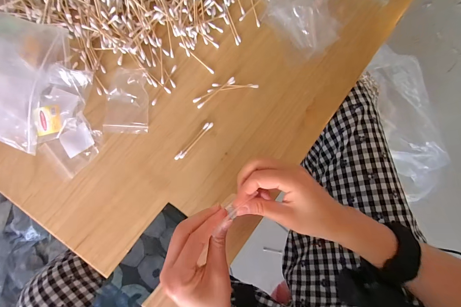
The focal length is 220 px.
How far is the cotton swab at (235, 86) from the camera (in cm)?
34.5
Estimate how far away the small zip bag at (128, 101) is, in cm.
32.9
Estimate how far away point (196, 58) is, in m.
0.35
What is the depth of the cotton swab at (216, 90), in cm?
34.2
